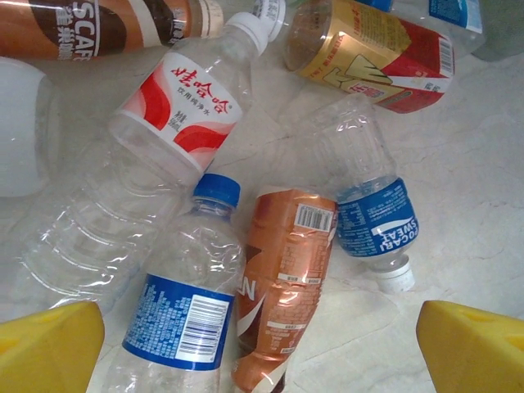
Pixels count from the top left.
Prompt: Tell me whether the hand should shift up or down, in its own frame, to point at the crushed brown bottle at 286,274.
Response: down

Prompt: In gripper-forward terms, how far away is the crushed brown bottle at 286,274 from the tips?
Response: 0.089 meters

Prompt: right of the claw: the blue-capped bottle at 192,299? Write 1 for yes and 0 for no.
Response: 0

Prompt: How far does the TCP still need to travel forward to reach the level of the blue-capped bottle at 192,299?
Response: 0.063 meters

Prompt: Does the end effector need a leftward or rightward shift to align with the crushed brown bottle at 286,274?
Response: right

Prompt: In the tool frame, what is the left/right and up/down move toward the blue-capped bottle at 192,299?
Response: left by 0.035 meters and down by 0.052 meters

